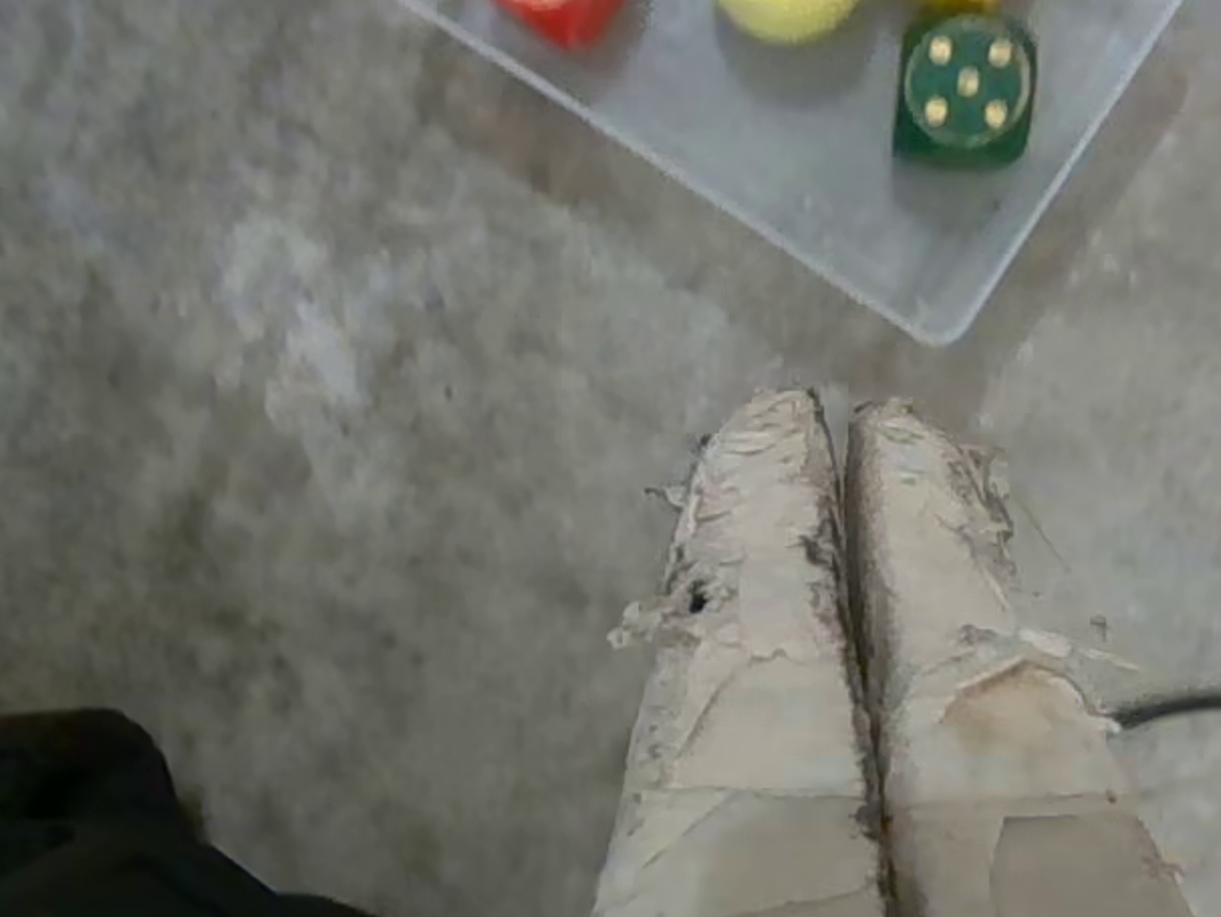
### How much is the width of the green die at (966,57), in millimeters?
Around 50mm, I'd say.

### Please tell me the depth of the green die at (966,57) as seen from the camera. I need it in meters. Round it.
Depth: 0.48m.

